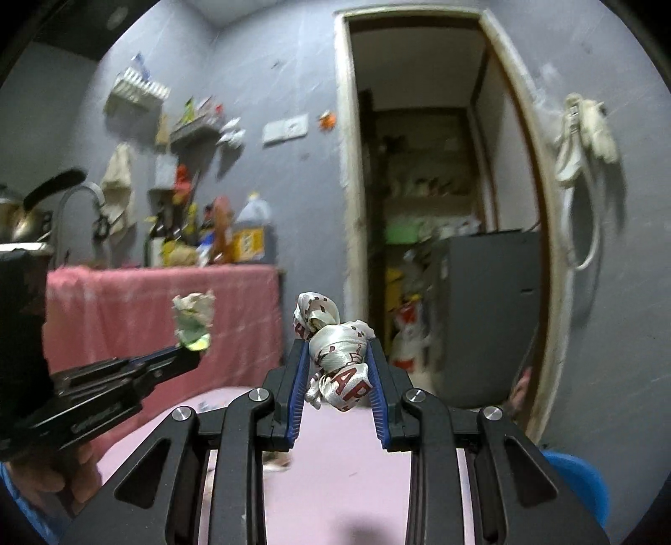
> Determine the distance from the spot at (429, 229) to the spot at (388, 195). Report lengths in cm.
43.8cm
> Determine the distance from the spot at (386, 188) to the spot at (240, 234). Report lengths in cm.
152.6cm
> Determine the distance from the spot at (493, 88) to the spot at (166, 191). Report lengths in cm.
192.4cm
> For the spot at (429, 229) and the spot at (493, 88), whose distance to the camera is larger?
the spot at (429, 229)
> Is the spot at (386, 188) less than 100cm out from the lens? (Y/N)
N
